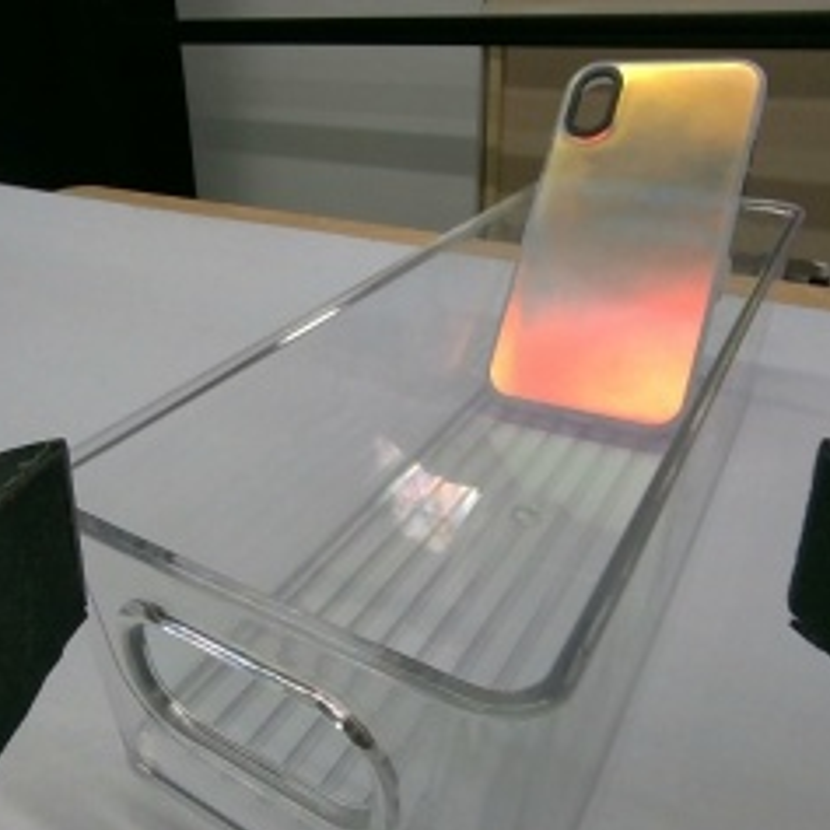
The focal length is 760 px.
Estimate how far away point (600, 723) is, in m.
0.134
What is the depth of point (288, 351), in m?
0.190
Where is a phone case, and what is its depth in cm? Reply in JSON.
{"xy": [632, 236], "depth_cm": 28.0}
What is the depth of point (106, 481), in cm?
15.0
